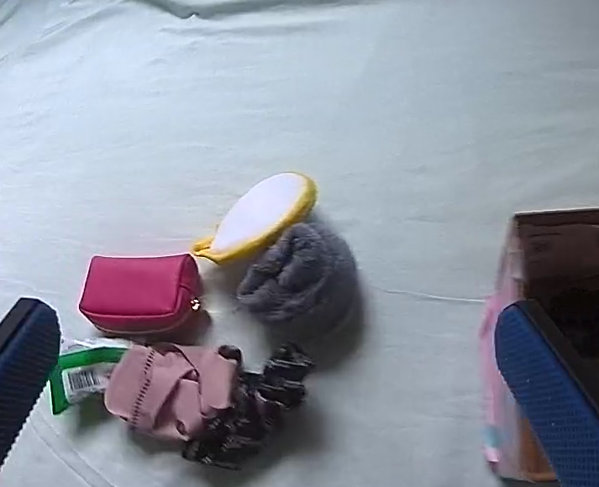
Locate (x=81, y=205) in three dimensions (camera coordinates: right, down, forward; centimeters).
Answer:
(-23.5, -3.6, 52.0)

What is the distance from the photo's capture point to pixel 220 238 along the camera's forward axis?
0.434 m

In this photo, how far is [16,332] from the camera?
0.093m

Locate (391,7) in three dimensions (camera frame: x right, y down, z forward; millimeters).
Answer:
(113, -276, 558)

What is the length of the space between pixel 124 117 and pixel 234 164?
0.166m

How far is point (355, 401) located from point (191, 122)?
339mm

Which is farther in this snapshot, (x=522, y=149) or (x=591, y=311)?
(x=522, y=149)

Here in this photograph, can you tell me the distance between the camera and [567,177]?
426 mm

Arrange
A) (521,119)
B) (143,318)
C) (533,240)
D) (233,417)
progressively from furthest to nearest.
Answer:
(521,119), (143,318), (233,417), (533,240)

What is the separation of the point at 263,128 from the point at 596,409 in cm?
47.6

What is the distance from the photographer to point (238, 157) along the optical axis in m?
0.510

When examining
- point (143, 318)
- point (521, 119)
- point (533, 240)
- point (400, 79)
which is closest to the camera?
point (533, 240)

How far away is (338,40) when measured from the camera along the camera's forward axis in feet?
1.811

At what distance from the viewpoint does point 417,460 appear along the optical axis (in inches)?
14.08

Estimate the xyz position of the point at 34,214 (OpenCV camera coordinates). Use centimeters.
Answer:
(-29.8, -2.4, 52.7)

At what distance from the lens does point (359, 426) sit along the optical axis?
1.239 feet

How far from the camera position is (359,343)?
1.337 feet

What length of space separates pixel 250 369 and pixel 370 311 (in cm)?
10.7

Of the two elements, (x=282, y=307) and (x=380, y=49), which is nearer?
(x=282, y=307)

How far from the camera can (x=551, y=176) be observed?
43.1 cm

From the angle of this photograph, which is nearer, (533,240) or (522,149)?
(533,240)

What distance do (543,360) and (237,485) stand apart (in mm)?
336

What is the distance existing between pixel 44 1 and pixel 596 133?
2.765 feet
